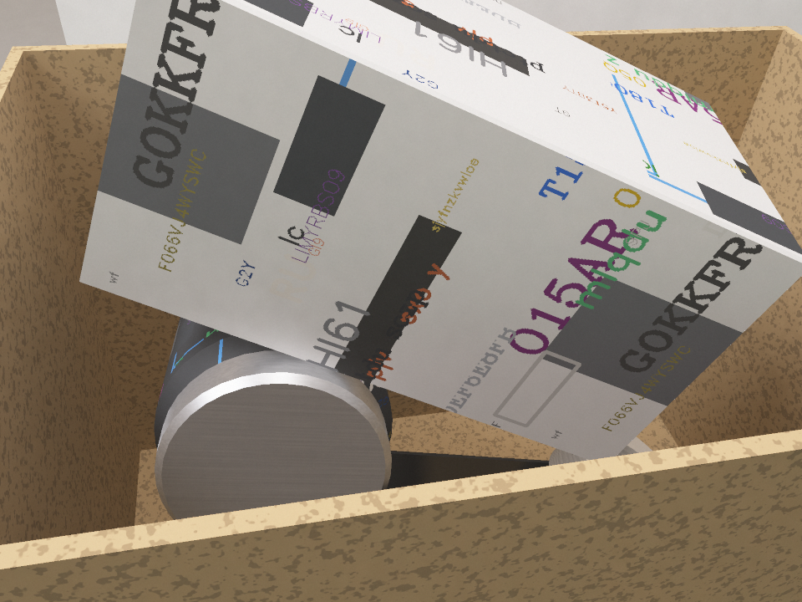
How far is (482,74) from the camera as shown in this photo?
159 mm

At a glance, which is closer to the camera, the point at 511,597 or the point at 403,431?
the point at 511,597

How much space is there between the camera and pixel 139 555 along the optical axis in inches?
4.44

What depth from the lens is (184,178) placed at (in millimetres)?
157

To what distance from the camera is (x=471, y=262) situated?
0.546ft

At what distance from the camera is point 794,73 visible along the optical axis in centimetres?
29.6

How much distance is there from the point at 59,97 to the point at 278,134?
0.15m

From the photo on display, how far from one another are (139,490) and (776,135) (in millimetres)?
342

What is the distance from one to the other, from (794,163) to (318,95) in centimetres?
23.9

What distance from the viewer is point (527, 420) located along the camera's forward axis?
0.20 meters

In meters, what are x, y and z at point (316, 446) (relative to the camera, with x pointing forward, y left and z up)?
(0.191, 0.022, -0.038)

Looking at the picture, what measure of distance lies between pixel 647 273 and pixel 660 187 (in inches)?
0.81

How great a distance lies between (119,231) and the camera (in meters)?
0.17

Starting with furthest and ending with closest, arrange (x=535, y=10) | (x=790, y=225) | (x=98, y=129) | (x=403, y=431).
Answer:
1. (x=535, y=10)
2. (x=403, y=431)
3. (x=790, y=225)
4. (x=98, y=129)

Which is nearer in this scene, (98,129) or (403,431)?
(98,129)

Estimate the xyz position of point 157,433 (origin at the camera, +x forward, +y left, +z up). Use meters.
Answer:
(0.205, 0.068, -0.037)

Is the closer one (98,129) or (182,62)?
(182,62)

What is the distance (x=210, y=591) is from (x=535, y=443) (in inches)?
11.91

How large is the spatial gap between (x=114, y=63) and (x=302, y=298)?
137 mm

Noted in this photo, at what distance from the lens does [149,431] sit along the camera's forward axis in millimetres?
380

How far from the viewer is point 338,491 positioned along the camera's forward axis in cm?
19.9

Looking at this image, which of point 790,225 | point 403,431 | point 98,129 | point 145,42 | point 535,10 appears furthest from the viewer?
point 535,10

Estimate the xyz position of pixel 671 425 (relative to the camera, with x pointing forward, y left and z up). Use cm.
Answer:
(41.4, -15.4, -7.1)
